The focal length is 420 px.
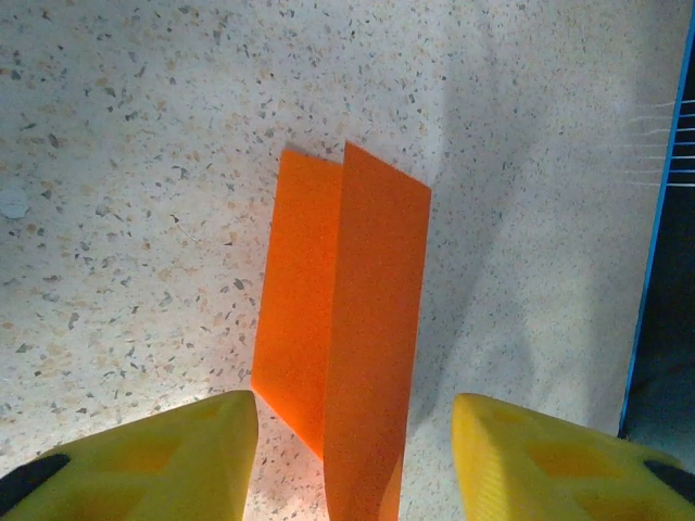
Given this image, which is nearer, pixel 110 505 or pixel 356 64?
pixel 110 505

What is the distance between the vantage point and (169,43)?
13.1cm

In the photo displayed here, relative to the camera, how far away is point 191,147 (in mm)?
141

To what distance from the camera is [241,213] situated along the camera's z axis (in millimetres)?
156

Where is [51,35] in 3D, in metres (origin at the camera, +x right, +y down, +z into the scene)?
(-0.079, -0.060, 0.112)

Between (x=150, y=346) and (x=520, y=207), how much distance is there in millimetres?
253

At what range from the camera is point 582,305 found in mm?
409

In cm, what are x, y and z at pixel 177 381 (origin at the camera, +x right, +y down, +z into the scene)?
(-6.0, 4.3, 15.0)

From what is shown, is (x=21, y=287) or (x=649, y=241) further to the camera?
(x=649, y=241)

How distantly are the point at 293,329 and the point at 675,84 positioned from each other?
59.6 cm

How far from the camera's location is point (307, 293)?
161mm

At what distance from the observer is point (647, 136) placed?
46.9 cm

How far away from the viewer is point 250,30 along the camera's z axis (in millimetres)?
148

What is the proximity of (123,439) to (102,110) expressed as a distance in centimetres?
9.7

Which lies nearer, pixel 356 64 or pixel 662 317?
pixel 356 64

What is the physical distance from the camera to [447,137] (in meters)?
0.230

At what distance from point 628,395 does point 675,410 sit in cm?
5.6

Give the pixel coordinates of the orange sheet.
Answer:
[348, 327]
